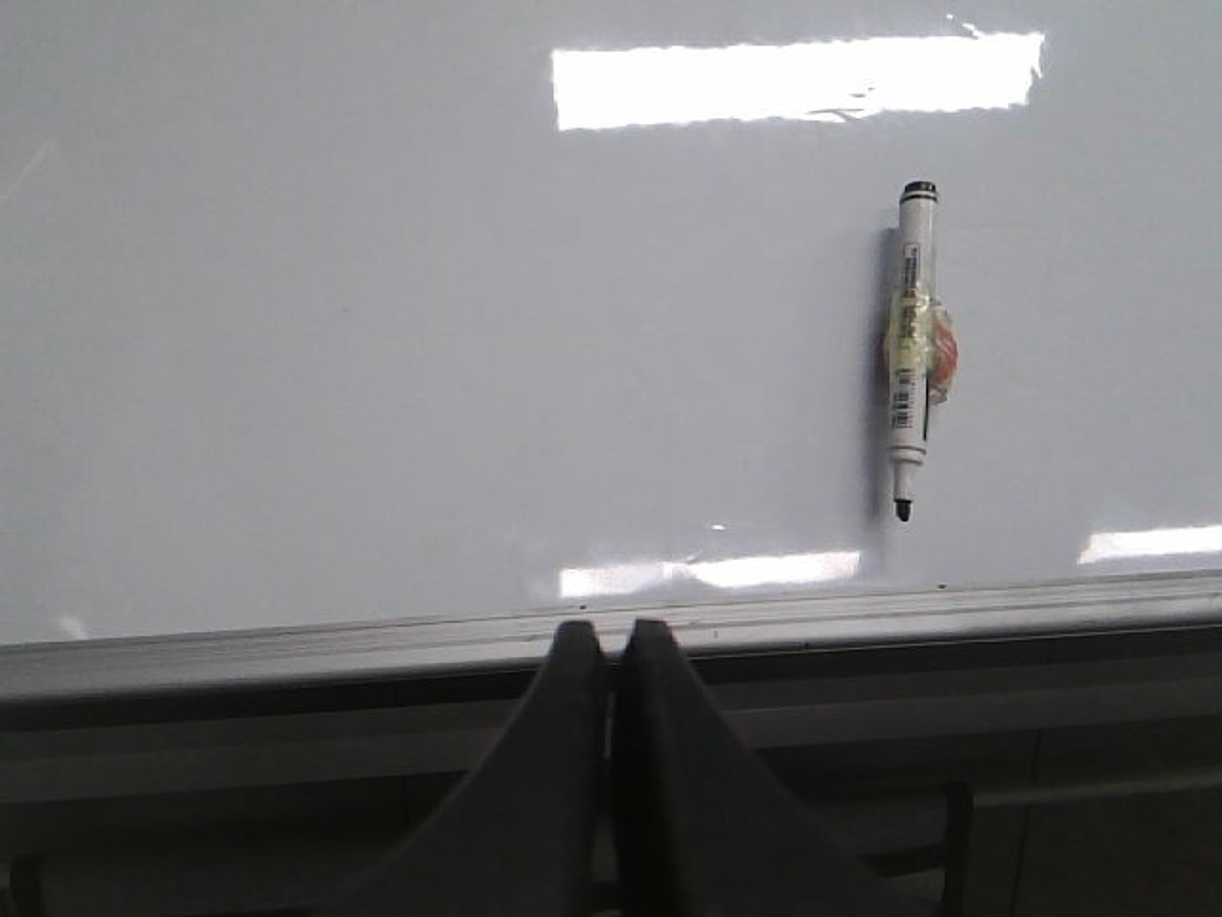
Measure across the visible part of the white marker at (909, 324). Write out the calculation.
Physical size ≈ 13.5 cm
Edges: (904, 520), (914, 182)
Size in the image = √((914 - 904)² + (520 - 182)²) = 338 px
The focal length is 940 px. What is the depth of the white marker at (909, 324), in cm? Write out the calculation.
Depth = focal length · physical size / size in the image = 940 · 13.5 / 338 = 37.5 cm
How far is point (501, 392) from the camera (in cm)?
35.8
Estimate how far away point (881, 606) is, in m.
0.35
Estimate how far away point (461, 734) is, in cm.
35.5
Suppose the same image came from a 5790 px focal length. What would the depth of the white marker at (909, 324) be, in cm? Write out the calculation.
Depth = focal length · physical size / size in the image = 5790 · 13.5 / 338 = 231.3 cm
